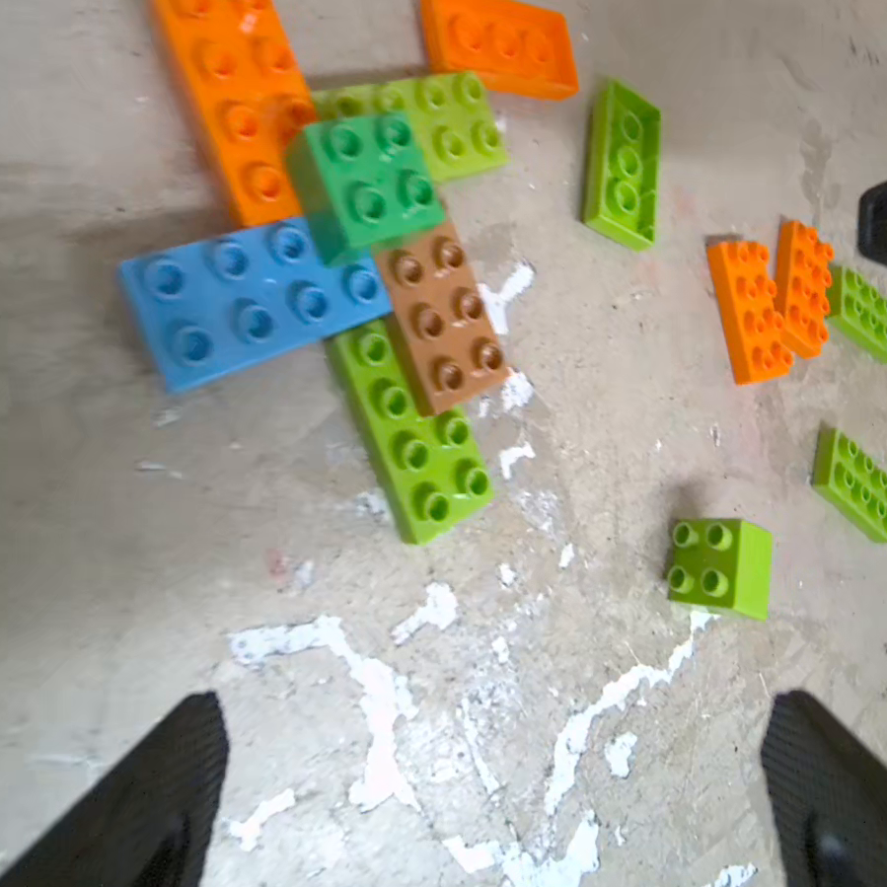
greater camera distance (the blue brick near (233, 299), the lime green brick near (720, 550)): The lime green brick.
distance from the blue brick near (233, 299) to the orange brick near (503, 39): 14.9 cm.
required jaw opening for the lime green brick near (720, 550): 3.7 cm.
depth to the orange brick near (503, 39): 25.5 cm.
